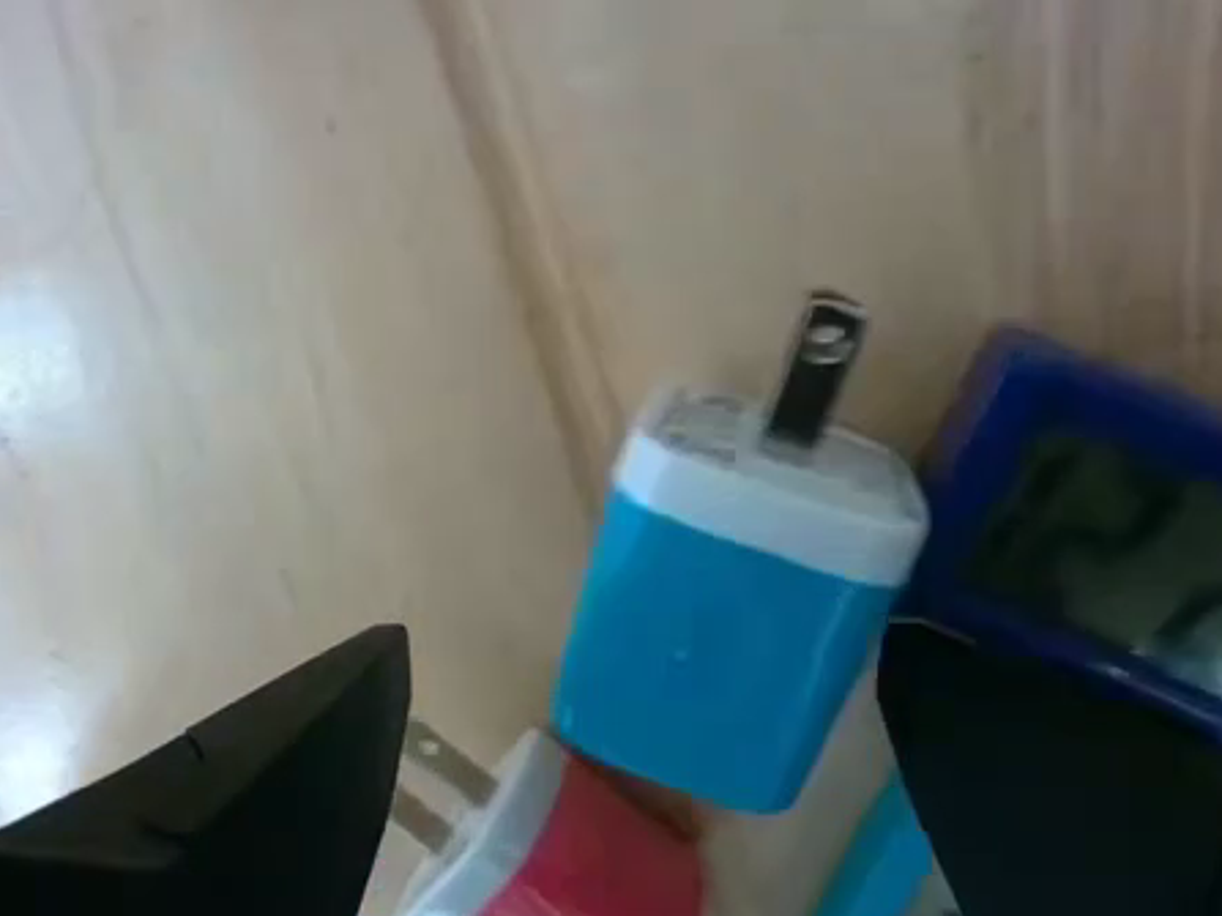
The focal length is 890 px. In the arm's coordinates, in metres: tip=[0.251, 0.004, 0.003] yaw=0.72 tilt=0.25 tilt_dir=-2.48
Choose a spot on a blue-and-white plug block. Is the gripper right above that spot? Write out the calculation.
Blue-and-white plug block: pixel (739, 616)
Where the gripper would land: (650, 654)
Error right in the picture ~ 0.011 m
Error up in the picture ~ 0.013 m
Picture right, in the arm's axes = (cos(yaw), sin(yaw)) = (cos(0.72), sin(0.72)) = (0.752, 0.659)
Picture up, in the arm's axes = (-sin(yaw), cos(yaw)) = (-0.659, 0.752)
Move = error right * picture right + error up * picture up = 0.011 * (0.752, 0.659) + 0.013 * (-0.659, 0.752) = (0.000, 0.017) m
Target = tip + move = (0.251, 0.004) + (0.000, 0.017) = (0.251, 0.021) m
Length of the move = sqrt(0.000**2 + 0.017**2) = 0.017 m
Lined up (within 0.02 m)? 0.017 < 0.02, so yes
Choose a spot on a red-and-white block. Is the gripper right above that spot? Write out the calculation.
Red-and-white block: pixel (575, 876)
Where the gripper would land: (650, 654)
Error right in the picture ~ -0.009 m
Error up in the picture ~ -0.032 m
Picture right, in the arm's axes = (cos(yaw), sin(yaw)) = (cos(0.72), sin(0.72)) = (0.752, 0.659)
Picture up, in the arm's axes = (-sin(yaw), cos(yaw)) = (-0.659, 0.752)
Move = error right * picture right + error up * picture up = -0.009 * (0.752, 0.659) + (-0.032) * (-0.659, 0.752) = (0.014, -0.030) m
Target = tip + move = (0.251, 0.004) + (0.014, -0.030) = (0.265, -0.026) m
Length of the move = sqrt(0.014**2 + (-0.030)**2) = 0.033 m
Lined up (within 0.02 m)? 0.033 >= 0.02, so no
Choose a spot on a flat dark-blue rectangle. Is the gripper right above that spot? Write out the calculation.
Flat dark-blue rectangle: pixel (1165, 559)
Where the gripper would land: (650, 654)
Error right in the picture ~ 0.058 m
Error up in the picture ~ 0.014 m
Picture right, in the arm's axes = (cos(yaw), sin(yaw)) = (cos(0.72), sin(0.72)) = (0.752, 0.659)
Picture up, in the arm's axes = (-sin(yaw), cos(yaw)) = (-0.659, 0.752)
Move = error right * picture right + error up * picture up = 0.058 * (0.752, 0.659) + 0.014 * (-0.659, 0.752) = (0.034, 0.049) m
Target = tip + move = (0.251, 0.004) + (0.034, 0.049) = (0.285, 0.053) m
Length of the move = sqrt(0.034**2 + 0.049**2) = 0.060 m
Lined up (within 0.02 m)? 0.060 >= 0.02, so no
